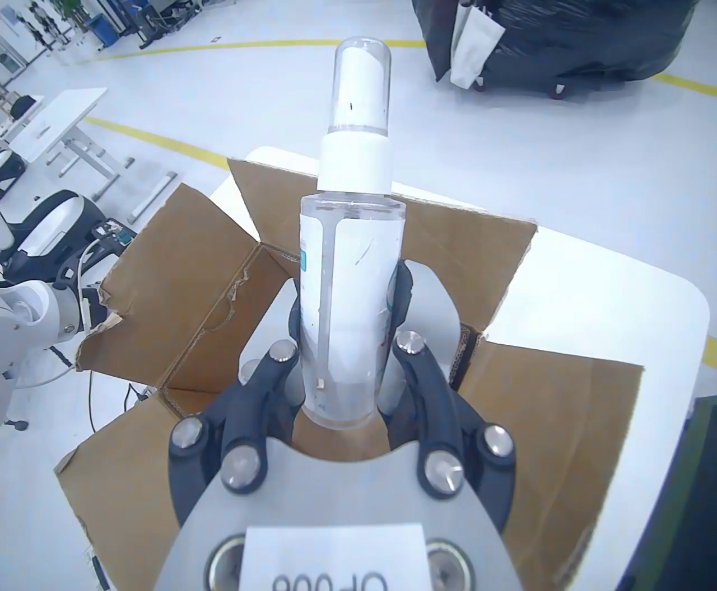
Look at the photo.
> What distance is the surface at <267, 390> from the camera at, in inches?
Looks like 3.0 in.
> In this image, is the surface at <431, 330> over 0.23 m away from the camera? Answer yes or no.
no
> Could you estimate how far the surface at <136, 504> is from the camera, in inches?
About 10.0 in from the camera.
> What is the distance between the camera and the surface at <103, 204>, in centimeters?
The surface at <103, 204> sits about 202.5 cm away.
